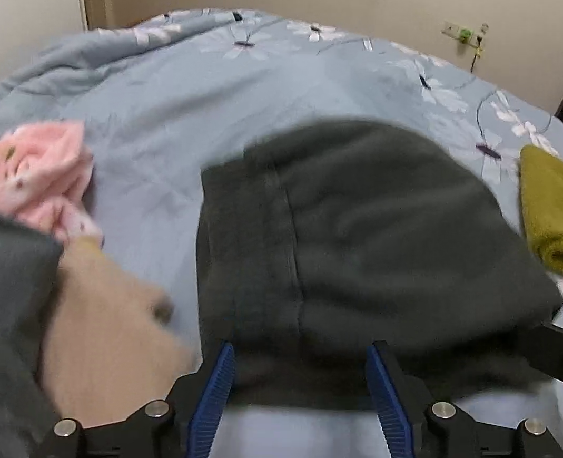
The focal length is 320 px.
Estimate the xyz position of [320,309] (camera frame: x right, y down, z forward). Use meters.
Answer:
(0.016, 0.034, 0.133)

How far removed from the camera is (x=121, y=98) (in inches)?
19.45

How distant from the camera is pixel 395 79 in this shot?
510 millimetres

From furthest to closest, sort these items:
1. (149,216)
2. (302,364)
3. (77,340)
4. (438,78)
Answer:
(438,78), (149,216), (77,340), (302,364)

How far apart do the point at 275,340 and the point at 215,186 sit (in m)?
0.087

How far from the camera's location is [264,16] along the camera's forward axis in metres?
0.816

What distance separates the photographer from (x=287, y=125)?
307 mm

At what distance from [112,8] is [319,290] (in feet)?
9.820

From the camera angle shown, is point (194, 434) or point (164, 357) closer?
point (194, 434)

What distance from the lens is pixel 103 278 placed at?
0.215 meters

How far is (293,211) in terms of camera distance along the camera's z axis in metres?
0.158

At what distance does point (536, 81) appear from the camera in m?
1.223

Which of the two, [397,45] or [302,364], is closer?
[302,364]

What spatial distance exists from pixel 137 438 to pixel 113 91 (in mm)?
625

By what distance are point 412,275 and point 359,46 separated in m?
0.752

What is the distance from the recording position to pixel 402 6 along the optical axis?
53.06 inches

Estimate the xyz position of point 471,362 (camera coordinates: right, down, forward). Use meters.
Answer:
(0.101, 0.069, 0.139)

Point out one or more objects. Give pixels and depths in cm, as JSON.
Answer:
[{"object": "pale-blue flowered bed", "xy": [165, 112], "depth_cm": 36.0}]
